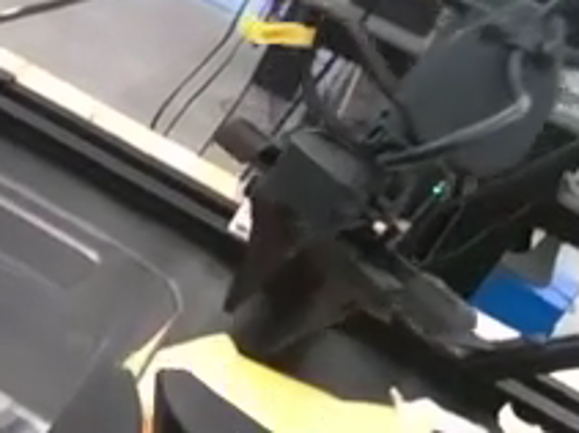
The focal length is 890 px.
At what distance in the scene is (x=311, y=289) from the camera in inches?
20.82

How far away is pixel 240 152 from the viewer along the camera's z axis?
547 mm

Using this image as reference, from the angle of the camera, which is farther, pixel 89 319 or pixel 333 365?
pixel 333 365

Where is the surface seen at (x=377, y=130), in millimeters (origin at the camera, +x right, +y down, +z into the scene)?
(43, -45, 496)

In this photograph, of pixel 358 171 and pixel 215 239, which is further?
pixel 215 239

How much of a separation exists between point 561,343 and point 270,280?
0.29 meters

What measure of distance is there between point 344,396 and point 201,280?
13.5 cm

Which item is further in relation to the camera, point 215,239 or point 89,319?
point 215,239

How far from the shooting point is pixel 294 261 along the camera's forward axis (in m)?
0.53

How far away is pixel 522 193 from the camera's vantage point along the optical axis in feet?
4.05

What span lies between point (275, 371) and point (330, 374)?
0.06m

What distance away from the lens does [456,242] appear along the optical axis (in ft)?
4.26

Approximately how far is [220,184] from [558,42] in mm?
420

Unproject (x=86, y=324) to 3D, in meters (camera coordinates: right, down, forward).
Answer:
(-0.100, 0.054, 0.431)

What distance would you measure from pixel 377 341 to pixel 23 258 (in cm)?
37.0

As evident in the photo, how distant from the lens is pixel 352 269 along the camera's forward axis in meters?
0.51

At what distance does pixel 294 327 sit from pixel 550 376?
341mm

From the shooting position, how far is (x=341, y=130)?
1.635ft

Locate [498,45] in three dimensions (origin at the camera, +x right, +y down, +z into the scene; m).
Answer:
(0.091, -0.078, 0.445)

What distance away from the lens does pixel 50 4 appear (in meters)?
4.34

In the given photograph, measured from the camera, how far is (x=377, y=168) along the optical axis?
0.48 m
